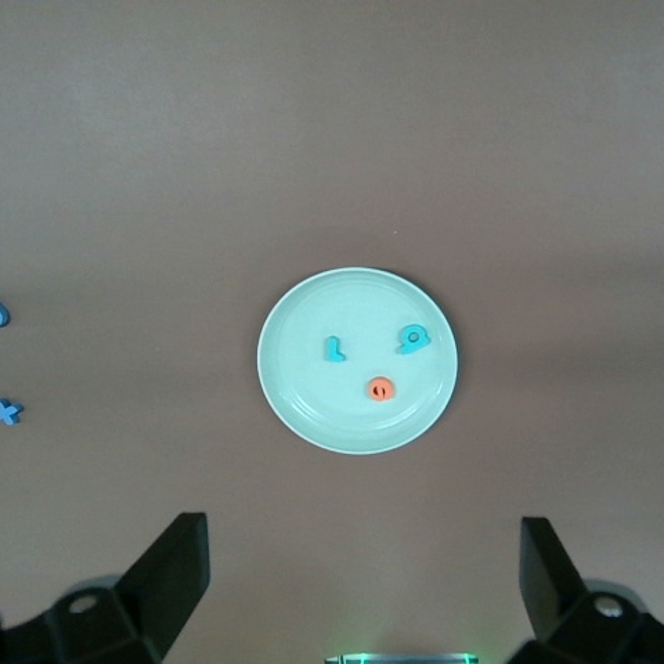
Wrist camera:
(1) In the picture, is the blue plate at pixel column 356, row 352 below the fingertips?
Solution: no
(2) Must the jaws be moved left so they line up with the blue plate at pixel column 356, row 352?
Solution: yes
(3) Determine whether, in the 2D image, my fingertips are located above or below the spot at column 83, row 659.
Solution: above
